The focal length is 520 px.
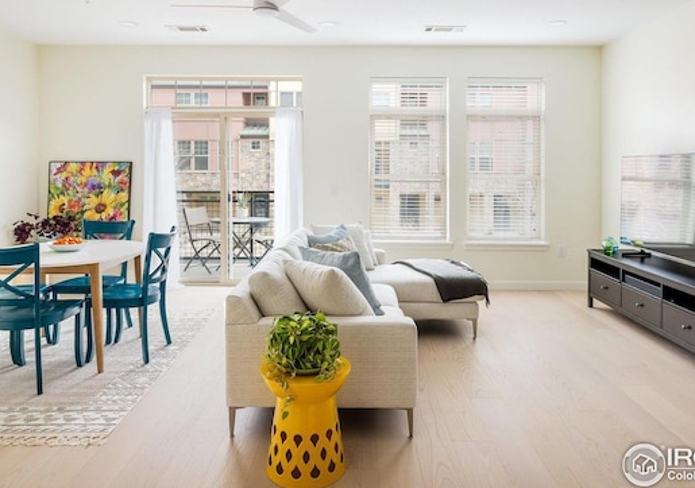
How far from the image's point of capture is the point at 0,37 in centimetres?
522

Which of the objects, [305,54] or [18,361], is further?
[305,54]

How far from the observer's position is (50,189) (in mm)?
5961

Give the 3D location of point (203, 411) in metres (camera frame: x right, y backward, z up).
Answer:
(-0.77, -2.85, -0.90)

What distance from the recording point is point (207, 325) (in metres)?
4.55

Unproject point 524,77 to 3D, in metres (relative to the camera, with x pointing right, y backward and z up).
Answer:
(2.00, -5.79, 1.89)

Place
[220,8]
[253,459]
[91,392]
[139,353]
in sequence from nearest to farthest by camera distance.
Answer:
1. [253,459]
2. [91,392]
3. [139,353]
4. [220,8]

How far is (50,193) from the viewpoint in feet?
19.6

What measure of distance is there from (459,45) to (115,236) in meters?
4.10

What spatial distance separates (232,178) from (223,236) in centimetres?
70

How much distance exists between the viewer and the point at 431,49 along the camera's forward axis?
18.9 ft

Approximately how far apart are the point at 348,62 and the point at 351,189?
1.43 metres

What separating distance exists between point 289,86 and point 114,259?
3302 mm

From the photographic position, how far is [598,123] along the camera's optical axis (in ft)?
19.1

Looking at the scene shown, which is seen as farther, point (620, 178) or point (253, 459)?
point (620, 178)

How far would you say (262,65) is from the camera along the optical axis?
584 cm

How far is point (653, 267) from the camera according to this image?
4156 mm

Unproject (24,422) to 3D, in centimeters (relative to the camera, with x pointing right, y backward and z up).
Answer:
(-164, -271, -91)

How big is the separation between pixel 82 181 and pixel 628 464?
19.1ft

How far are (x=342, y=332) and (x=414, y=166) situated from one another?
381 cm

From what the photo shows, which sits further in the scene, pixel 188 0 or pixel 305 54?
pixel 305 54

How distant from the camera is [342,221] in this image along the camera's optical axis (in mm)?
5988

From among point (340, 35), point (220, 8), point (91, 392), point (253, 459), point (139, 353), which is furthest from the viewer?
point (340, 35)
